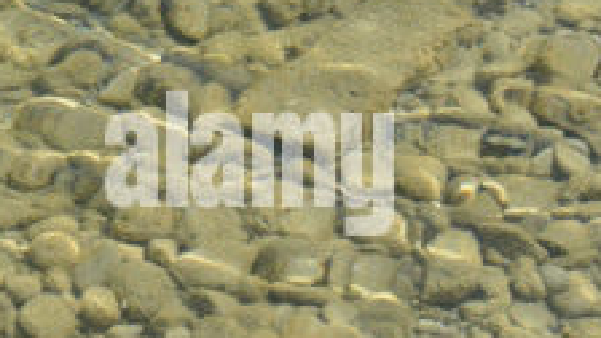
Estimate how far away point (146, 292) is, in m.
2.961
